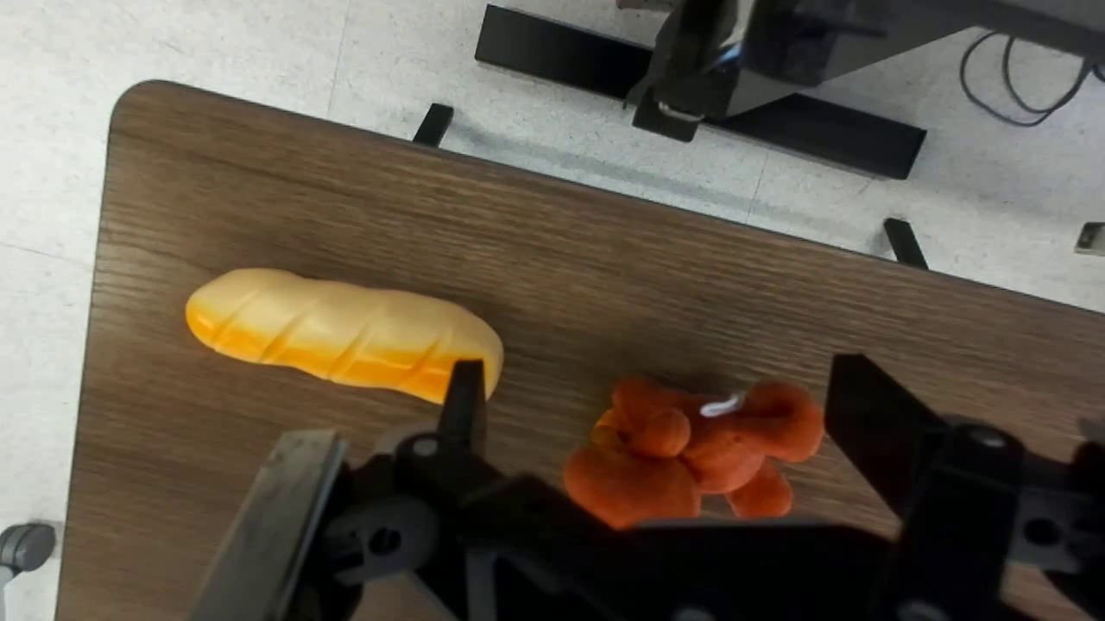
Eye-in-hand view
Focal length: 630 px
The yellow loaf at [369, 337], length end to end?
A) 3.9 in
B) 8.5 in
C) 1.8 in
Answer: A)
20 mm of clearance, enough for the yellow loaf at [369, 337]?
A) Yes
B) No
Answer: B)
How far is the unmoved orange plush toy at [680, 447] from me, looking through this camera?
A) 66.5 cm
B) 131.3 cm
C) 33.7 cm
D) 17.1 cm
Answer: D)
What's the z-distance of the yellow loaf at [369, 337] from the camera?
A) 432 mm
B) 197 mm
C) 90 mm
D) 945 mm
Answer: B)
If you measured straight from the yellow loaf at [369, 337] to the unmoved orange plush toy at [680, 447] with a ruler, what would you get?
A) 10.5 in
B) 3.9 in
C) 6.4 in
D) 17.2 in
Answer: B)
